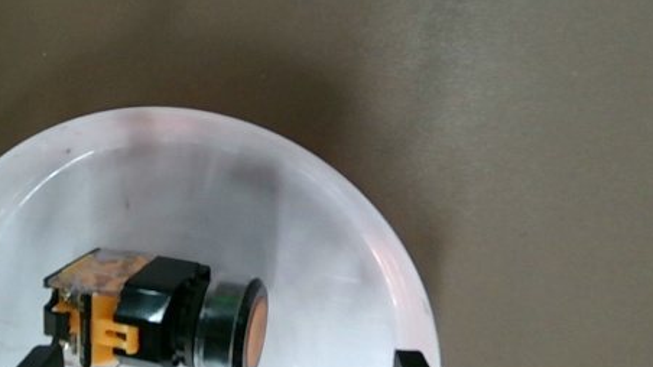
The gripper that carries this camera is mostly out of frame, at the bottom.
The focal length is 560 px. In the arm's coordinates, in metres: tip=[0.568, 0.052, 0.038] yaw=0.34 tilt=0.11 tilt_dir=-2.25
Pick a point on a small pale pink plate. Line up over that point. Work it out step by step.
Small pale pink plate: at (166, 174)
Where the gripper would land: (236, 355)
Gap right in the picture: about -0.029 m
Gap up in the picture: about 0.048 m
Picture right, in the arm's axes = (cos(yaw), sin(yaw)) = (cos(0.34), sin(0.34)) = (0.943, 0.333)
Picture up, in the arm's axes = (-sin(yaw), cos(yaw)) = (-0.333, 0.943)
Move = gap right * picture right + gap up * picture up = -0.029 * (0.943, 0.333) + 0.048 * (-0.333, 0.943) = (-0.043, 0.036) m
Goal = tip + move = (0.568, 0.052) + (-0.043, 0.036) = (0.525, 0.088) m
Length of the move = sqrt((-0.043)^2 + 0.036^2) = 0.056 m
Already lined up (within 0.02 m)? 0.056 >= 0.02, so no
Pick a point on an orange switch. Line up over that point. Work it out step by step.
Orange switch: at (159, 322)
Where the gripper would land: (236, 355)
Gap right in the picture: about -0.023 m
Gap up in the picture: about 0.009 m
Picture right, in the arm's axes = (cos(yaw), sin(yaw)) = (cos(0.34), sin(0.34)) = (0.943, 0.333)
Picture up, in the arm's axes = (-sin(yaw), cos(yaw)) = (-0.333, 0.943)
Move = gap right * picture right + gap up * picture up = -0.023 * (0.943, 0.333) + 0.009 * (-0.333, 0.943) = (-0.025, 0.001) m
Goal = tip + move = (0.568, 0.052) + (-0.025, 0.001) = (0.543, 0.053) m
Length of the move = sqrt((-0.025)^2 + 0.001^2) = 0.025 m
Already lined up (within 0.02 m)? 0.025 >= 0.02, so no
